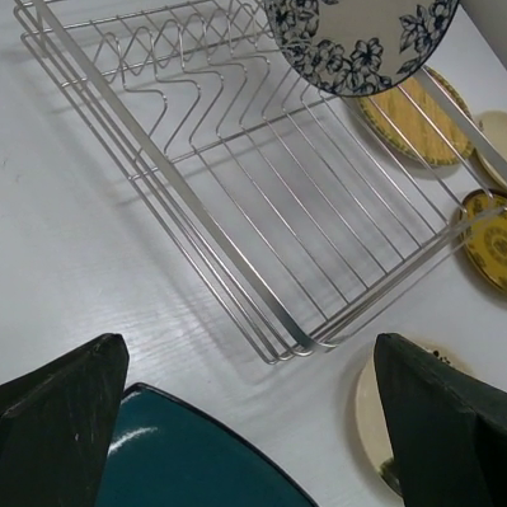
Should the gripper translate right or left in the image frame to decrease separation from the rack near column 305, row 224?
Right

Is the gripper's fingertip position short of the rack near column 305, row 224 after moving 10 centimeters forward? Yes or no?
Yes

